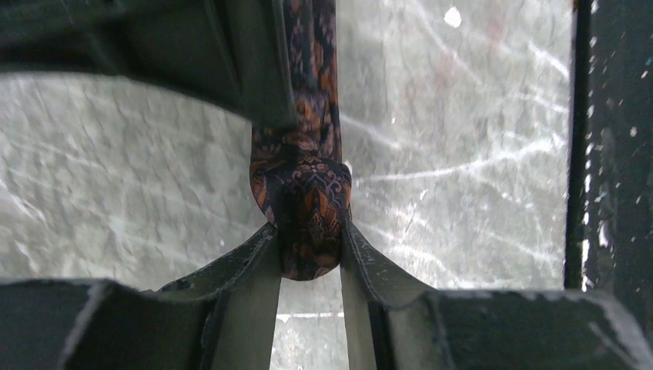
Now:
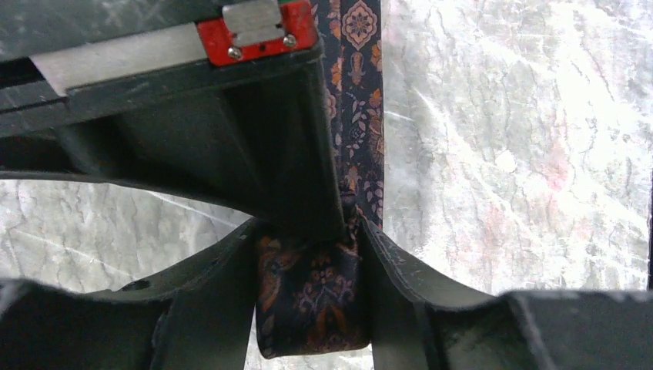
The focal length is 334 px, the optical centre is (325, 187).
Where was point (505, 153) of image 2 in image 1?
[452, 10]
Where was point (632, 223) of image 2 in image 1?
[556, 68]
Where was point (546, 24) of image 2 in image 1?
out of view
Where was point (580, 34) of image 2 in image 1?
out of view
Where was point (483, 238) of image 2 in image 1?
[436, 81]
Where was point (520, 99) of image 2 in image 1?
out of view
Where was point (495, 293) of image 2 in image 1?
[447, 127]
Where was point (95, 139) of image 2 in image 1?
moved
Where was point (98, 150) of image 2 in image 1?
moved
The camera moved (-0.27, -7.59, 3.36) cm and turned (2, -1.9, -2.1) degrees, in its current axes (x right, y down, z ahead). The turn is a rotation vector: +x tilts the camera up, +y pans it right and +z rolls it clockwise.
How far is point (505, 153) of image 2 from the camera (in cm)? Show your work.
Match in image 1: (452, 10)
Lens distortion: small
Without the rotation = (452, 10) rotated by (-2, 1.9, 2.1) degrees = (469, 27)
Shift in y = 27 - 153 = -126 px
Pixels from centre = 27 - 187 = -160 px
Depth = (focal length · move down - pixels from centre · move ahead) / shift = (334 · (-7.59) - (-160) · 3.36) / (-126) = (-2535.06 - (-537.6)) / (-126) = -1997.46 / (-126) = 15.9 cm
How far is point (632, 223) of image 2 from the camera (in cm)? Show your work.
Match in image 1: (556, 68)
Lens distortion: small
Without the rotation = (556, 68) rotated by (-2, 1.9, 2.1) degrees = (574, 87)
Shift in y = 87 - 223 = -136 px
Pixels from centre = 87 - 187 = -100 px
Depth = (focal length · move down - pixels from centre · move ahead) / shift = (334 · (-7.59) - (-100) · 3.36) / (-136) = (-2535.06 - (-336)) / (-136) = -2199.06 / (-136) = 16.2 cm
